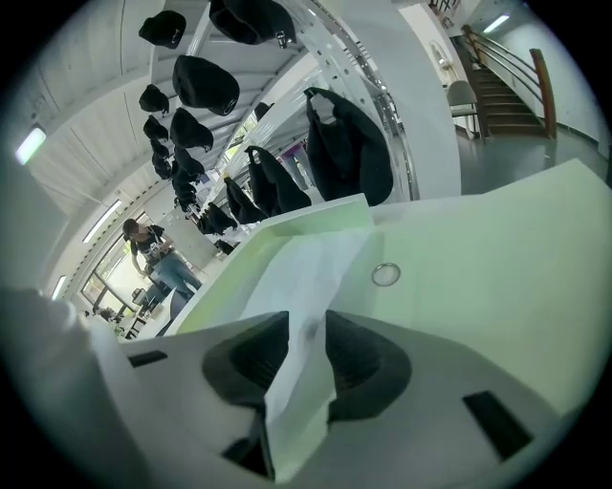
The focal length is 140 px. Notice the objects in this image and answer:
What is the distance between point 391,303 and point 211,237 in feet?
15.573

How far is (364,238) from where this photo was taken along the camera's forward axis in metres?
0.180

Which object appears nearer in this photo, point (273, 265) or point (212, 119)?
point (273, 265)

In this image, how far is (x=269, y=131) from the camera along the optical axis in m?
0.311

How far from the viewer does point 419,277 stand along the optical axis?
0.111 m

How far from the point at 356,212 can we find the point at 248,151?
0.372 m

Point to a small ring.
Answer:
(384, 274)

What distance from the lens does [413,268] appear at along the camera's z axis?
119 millimetres

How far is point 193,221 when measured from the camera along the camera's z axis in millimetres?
3535

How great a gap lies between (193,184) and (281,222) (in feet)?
3.678

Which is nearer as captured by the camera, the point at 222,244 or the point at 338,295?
the point at 338,295

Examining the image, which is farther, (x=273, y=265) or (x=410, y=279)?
(x=273, y=265)

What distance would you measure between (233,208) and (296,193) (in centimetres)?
35.8

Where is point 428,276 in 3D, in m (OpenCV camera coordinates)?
(0.114, 0.032, 0.107)

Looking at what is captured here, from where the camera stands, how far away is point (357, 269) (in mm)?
153

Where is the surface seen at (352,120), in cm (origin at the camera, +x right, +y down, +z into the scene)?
(7.9, -20.4, 19.4)

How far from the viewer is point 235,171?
50.7 cm

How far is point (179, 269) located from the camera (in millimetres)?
1444
